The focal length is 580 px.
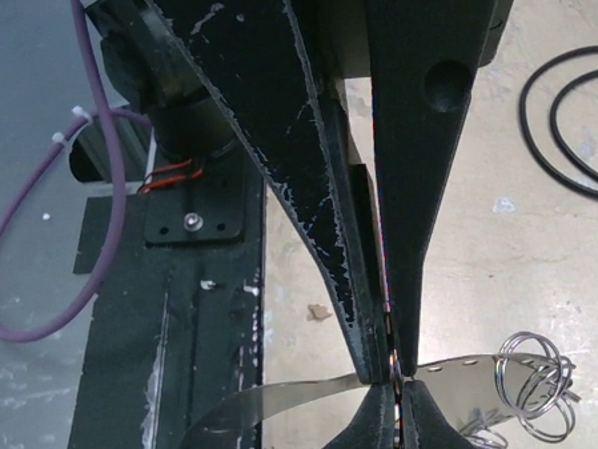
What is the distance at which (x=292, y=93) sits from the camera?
0.09m

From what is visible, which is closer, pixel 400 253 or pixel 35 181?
pixel 400 253

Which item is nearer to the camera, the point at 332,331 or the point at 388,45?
the point at 388,45

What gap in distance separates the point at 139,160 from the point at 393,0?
0.41m

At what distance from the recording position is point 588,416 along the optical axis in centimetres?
32.6

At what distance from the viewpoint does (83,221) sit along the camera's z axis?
452 millimetres

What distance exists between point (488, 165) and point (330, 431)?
23.6cm

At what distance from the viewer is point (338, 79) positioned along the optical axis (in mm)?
106

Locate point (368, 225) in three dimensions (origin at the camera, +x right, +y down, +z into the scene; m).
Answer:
(0.015, 0.000, 0.123)

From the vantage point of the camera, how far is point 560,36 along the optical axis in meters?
0.52

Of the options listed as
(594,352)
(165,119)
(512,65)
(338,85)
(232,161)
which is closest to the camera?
(338,85)

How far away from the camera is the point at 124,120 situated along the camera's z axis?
48.7 centimetres

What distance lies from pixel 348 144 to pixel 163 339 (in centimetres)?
30.4

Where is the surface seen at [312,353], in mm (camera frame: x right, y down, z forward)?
(9, 85, 379)

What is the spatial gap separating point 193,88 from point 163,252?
0.12m

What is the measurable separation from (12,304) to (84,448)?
0.12m

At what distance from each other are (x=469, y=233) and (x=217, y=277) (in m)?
0.18

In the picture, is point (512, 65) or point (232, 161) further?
point (512, 65)

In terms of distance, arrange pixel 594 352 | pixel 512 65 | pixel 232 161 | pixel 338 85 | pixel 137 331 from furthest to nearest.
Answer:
1. pixel 512 65
2. pixel 232 161
3. pixel 137 331
4. pixel 594 352
5. pixel 338 85

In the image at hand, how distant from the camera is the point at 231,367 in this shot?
0.38m

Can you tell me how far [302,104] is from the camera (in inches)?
3.72

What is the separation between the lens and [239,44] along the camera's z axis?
88mm

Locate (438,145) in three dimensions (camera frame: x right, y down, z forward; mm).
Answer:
(24, -14, 98)
